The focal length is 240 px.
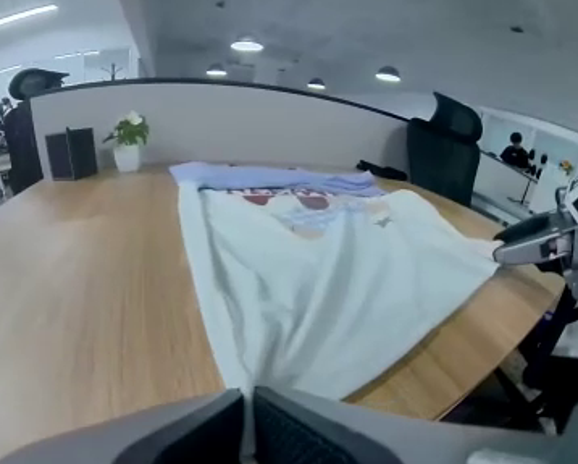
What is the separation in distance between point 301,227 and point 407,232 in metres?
0.166

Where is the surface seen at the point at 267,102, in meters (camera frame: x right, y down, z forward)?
(-0.059, -0.421, 0.763)

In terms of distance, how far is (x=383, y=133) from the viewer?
102.1 centimetres

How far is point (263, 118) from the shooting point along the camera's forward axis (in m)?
0.781

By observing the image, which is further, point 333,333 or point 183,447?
point 333,333

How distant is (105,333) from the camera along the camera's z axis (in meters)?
0.117

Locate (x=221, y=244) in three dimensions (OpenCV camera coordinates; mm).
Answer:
(-68, 12, 242)

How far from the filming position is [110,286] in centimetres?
15.7

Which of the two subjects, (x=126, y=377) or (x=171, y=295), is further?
(x=171, y=295)

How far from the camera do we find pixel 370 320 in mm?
172

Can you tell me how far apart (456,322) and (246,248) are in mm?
209

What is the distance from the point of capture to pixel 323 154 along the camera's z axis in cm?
93.5

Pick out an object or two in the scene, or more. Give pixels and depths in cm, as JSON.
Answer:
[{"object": "cloth", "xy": [330, 291], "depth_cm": 19.5}]

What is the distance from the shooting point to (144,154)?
2.133ft

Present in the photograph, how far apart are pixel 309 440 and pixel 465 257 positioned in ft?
1.134

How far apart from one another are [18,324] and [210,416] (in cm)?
16.5

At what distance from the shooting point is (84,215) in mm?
274
